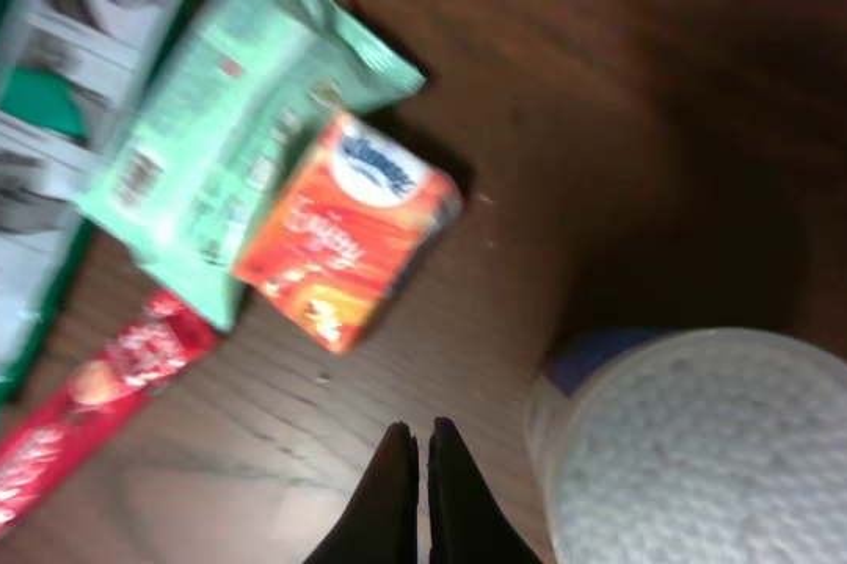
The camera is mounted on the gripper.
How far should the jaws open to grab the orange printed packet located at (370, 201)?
72 millimeters
